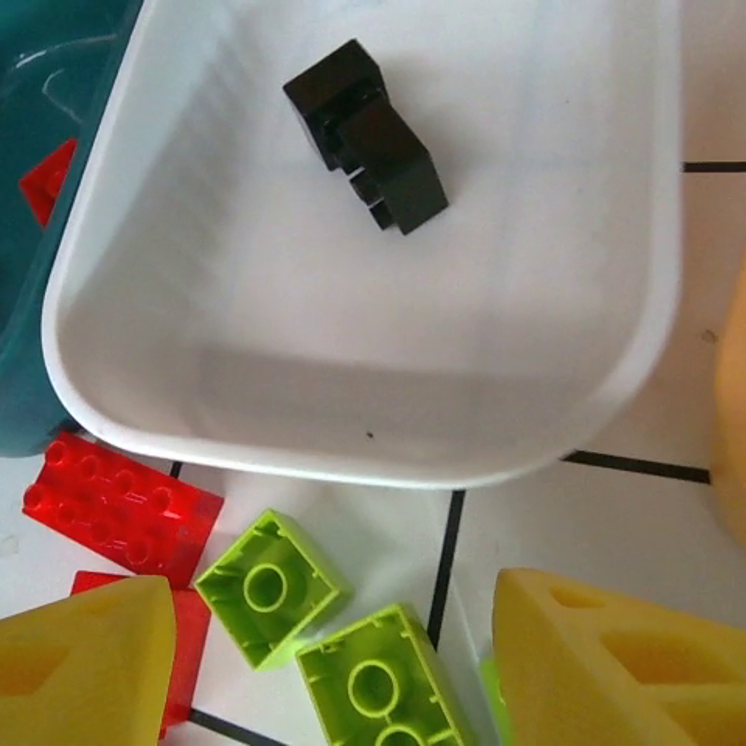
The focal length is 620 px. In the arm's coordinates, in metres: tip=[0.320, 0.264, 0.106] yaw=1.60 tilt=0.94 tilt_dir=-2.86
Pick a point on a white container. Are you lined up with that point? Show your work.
White container: pixel (235, 319)
Spot straight below the gripper: (431, 627)
Gap right in the picture ≈ -0.064 m
Gap up in the picture ≈ 0.110 m
Picture right, in the arm's axes = (cos(yaw), sin(yaw)) = (cos(1.60), sin(1.60)) = (-0.029, 1.000)
Picture up, in the arm's axes = (-sin(yaw), cos(yaw)) = (-1.000, -0.029)
Move = gap right × picture right + gap up × picture up = -0.064 × (-0.029, 1.000) + 0.110 × (-1.000, -0.029) = (-0.108, -0.067) m
Target = tip + move = (0.320, 0.264) + (-0.108, -0.067) = (0.212, 0.197) m
Length of the move = √((-0.108)² + (-0.067)²) = 0.127 m
Lined up (within 0.02 m)? 0.127 ≥ 0.02, so no
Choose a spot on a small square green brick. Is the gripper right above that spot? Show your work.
Small square green brick: pixel (274, 583)
Spot straight below the gripper: (431, 627)
Gap right in the picture ≈ -0.044 m
Gap up in the picture ≈ 0.013 m
Picture right, in the arm's axes = (cos(yaw), sin(yaw)) = (cos(1.60), sin(1.60)) = (-0.029, 1.000)
Picture up, in the arm's axes = (-sin(yaw), cos(yaw)) = (-1.000, -0.029)
Move = gap right × picture right + gap up × picture up = -0.044 × (-0.029, 1.000) + 0.013 × (-1.000, -0.029) = (-0.012, -0.044) m
Target = tip + move = (0.320, 0.264) + (-0.012, -0.044) = (0.308, 0.220) m
Length of the move = √((-0.012)² + (-0.044)²) = 0.046 m
Lined up (within 0.02 m)? 0.046 ≥ 0.02, so no
